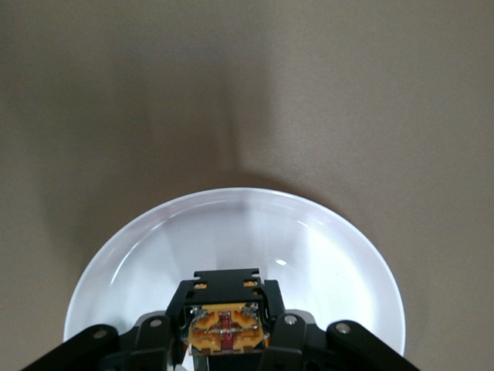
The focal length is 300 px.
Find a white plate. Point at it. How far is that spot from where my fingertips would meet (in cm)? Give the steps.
Where the fingertips would meet: pixel (229, 295), depth: about 16.4 cm
White plate: pixel (333, 276), depth: about 17.0 cm
Forward = object depth - fingertip depth = 17.0 - 16.4 = 0.6 cm
Right of the fingertips: about 5.9 cm
Down from the fingertips: about -0.9 cm
Total distance = sqrt(forward^2 + right^2 + down^2) = sqrt(0.6^2 + 5.9^2 + (-0.9)^2) = 6.0 cm
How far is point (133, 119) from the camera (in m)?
0.15
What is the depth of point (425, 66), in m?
0.16
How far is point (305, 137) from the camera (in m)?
0.16
